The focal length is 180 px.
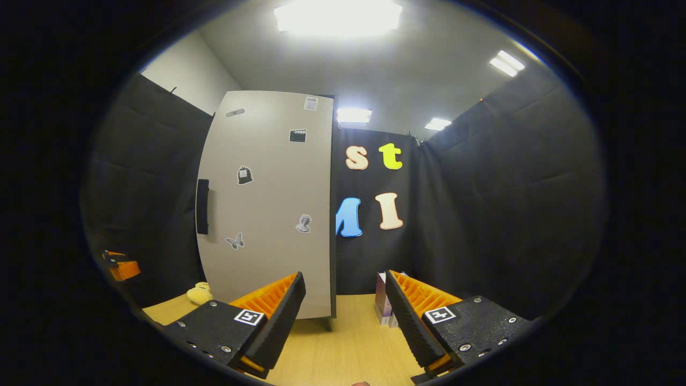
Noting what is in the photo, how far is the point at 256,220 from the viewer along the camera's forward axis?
361mm

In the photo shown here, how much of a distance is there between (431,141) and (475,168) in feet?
1.75

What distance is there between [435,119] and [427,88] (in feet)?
3.15

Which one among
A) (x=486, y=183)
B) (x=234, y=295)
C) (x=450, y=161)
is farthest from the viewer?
(x=450, y=161)

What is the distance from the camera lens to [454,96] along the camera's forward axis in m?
1.92

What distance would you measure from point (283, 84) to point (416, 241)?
2871 mm

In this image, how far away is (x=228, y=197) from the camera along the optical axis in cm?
35.5

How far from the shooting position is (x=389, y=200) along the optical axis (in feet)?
3.86

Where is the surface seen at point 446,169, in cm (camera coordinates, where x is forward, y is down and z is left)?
(95.4, -19.8, -66.1)

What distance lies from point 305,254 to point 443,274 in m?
0.82

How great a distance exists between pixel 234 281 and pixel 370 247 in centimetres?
86.7

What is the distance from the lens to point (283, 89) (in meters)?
2.14

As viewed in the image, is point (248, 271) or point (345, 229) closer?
point (248, 271)

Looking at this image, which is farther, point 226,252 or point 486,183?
point 486,183

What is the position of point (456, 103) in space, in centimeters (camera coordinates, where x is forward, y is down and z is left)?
(209.8, -184.3, -197.4)

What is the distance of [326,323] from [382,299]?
256mm

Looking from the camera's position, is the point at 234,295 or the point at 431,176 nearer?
the point at 234,295

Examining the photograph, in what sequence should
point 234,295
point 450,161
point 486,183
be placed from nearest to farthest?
point 234,295 < point 486,183 < point 450,161

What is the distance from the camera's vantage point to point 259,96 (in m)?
0.40

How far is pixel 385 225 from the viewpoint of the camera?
1.11 m

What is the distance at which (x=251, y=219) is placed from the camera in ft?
1.18

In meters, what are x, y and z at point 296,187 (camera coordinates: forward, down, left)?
(0.391, -0.025, 0.110)

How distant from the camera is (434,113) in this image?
8.481ft
